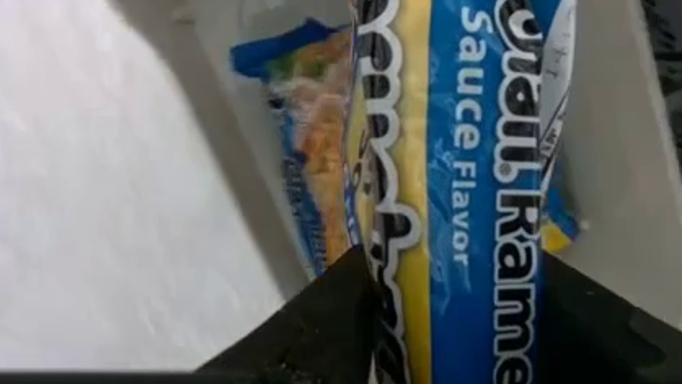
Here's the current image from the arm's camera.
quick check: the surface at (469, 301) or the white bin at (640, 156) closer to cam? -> The surface at (469, 301)
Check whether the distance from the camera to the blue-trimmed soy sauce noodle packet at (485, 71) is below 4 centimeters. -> Nope
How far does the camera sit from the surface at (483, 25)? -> 6.9 centimeters
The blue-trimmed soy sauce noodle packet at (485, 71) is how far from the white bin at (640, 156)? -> 12.5 centimeters
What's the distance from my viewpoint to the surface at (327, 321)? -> 7.1 centimeters
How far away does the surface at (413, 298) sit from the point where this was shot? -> 7.5 centimeters
